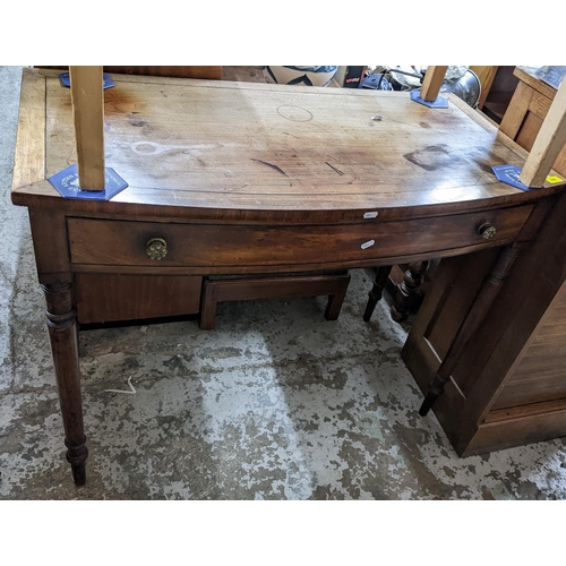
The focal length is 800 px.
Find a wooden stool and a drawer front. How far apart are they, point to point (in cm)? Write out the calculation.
Wooden stool: pixel (272, 291), depth ≈ 214.0 cm
Drawer front: pixel (282, 240), depth ≈ 140.4 cm
Offset in the image plane ≈ 10.1 cm
Depth offset = 214.0 − 140.4 = 73.6 cm
Straight-line distance = √(offset in the image plane² + depth offset²) = √(10.1² + 73.6²) = 74.3 cm
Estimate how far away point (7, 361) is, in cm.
195.2
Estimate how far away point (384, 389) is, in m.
2.100
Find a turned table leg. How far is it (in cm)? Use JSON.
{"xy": [68, 372], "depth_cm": 148.2}
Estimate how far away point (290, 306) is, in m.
2.326
